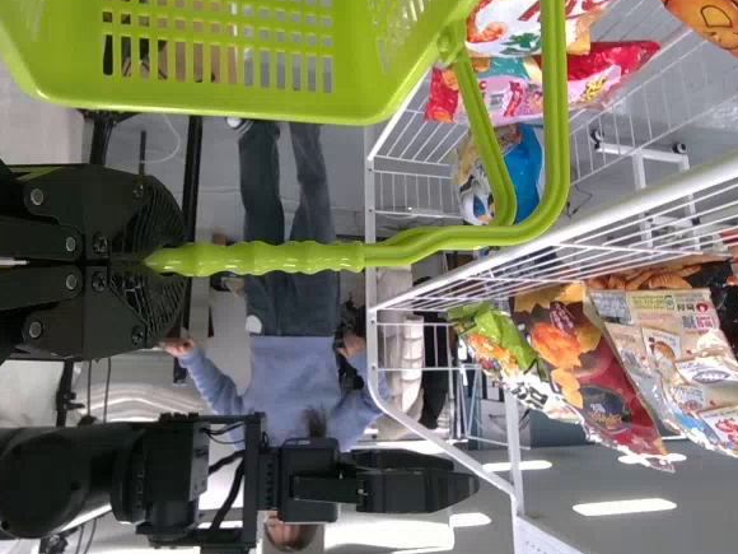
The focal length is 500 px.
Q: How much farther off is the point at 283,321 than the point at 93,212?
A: 1.54 m
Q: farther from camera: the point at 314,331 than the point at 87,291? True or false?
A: true
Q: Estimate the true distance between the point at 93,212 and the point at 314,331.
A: 1.56 m
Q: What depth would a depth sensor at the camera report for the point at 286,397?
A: 1.66 m
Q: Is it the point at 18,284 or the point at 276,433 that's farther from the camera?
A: the point at 276,433
